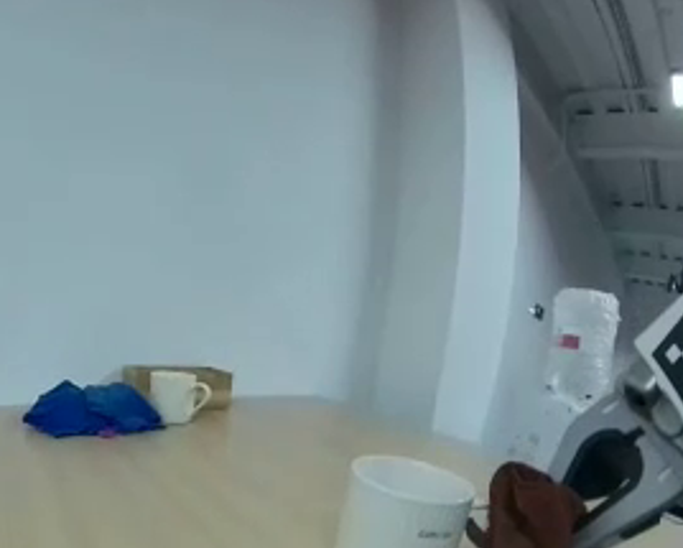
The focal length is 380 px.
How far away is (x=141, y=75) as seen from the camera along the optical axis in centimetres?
84.2

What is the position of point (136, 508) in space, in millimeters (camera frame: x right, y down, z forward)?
(-186, 214, 280)

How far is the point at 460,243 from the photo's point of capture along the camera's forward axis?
54.38 inches

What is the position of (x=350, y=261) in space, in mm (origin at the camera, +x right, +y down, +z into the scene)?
(29, -41, 1334)

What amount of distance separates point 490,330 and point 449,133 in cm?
71.1

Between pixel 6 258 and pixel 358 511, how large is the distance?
76.9 cm

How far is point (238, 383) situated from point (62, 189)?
0.638 meters

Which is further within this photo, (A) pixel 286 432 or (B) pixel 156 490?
(A) pixel 286 432

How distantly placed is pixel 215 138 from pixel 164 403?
0.681 metres

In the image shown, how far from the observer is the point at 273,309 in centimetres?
108.8

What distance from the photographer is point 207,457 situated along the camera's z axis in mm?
466

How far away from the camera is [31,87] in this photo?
654mm

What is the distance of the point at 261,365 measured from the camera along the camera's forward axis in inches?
41.26

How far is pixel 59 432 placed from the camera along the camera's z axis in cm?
43.2

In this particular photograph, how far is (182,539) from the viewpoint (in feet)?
0.815

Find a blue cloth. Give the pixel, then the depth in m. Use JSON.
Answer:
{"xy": [95, 414], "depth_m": 0.480}

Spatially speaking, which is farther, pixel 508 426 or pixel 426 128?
pixel 508 426

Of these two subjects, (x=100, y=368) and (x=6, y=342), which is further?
(x=100, y=368)
